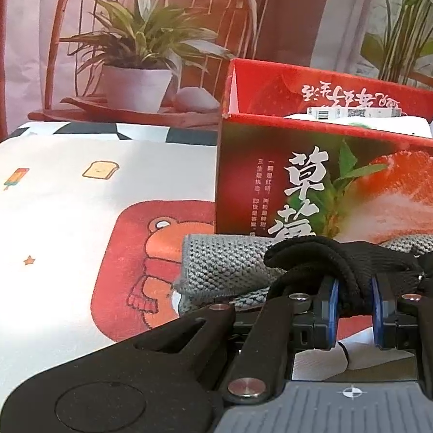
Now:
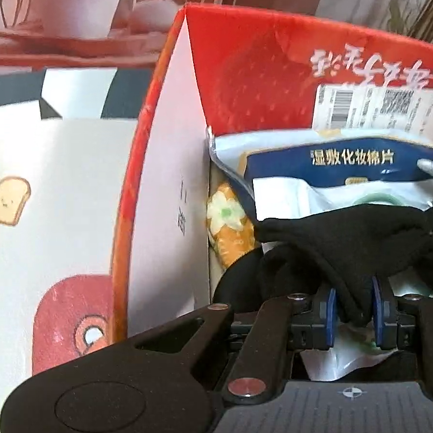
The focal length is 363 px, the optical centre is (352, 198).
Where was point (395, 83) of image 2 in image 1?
[353, 104]
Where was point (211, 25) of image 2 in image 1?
[247, 71]
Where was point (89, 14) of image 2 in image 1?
[144, 94]
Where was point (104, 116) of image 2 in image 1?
[168, 141]
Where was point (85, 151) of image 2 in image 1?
[159, 155]
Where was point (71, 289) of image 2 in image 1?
[153, 206]
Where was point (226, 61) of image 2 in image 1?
[256, 92]
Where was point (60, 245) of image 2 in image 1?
[145, 190]
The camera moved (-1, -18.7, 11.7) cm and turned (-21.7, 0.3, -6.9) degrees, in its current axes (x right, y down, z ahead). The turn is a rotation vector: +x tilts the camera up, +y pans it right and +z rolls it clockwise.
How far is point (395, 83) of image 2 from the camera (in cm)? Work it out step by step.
Match in image 1: (353, 104)
Lens distortion: too large to triangulate
Depth by eye ~ 24.5 cm
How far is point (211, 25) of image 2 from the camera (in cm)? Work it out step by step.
Match in image 1: (247, 71)
Lens distortion: too large to triangulate
Depth by eye ~ 18.0 cm
